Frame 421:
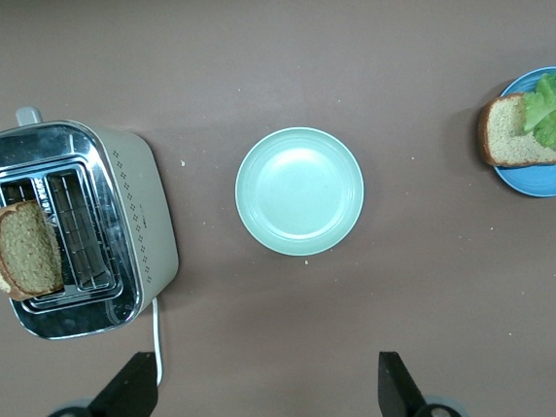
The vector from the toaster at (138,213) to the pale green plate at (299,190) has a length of twenty-four centimetres.
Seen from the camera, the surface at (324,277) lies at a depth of sixty-two centimetres.
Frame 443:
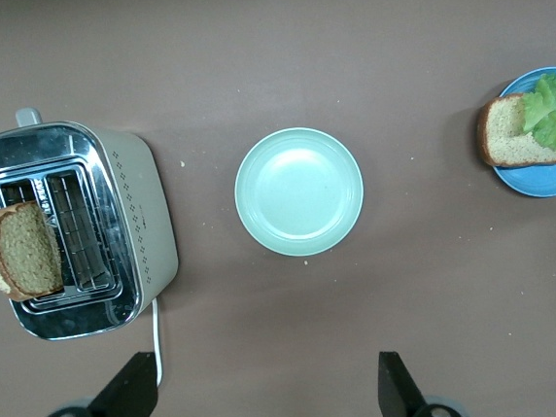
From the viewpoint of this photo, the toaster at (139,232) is forty-seven centimetres away.
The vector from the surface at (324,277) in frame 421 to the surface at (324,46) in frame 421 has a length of thirty-seven centimetres.
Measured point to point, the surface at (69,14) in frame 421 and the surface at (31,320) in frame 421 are forty-four centimetres apart.
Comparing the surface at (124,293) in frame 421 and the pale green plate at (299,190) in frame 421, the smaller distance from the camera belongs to the surface at (124,293) in frame 421.
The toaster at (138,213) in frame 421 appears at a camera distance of forty-eight centimetres.
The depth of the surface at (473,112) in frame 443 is fifty-nine centimetres.
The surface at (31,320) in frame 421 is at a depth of forty-four centimetres.
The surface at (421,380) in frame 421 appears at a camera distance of sixty-four centimetres.
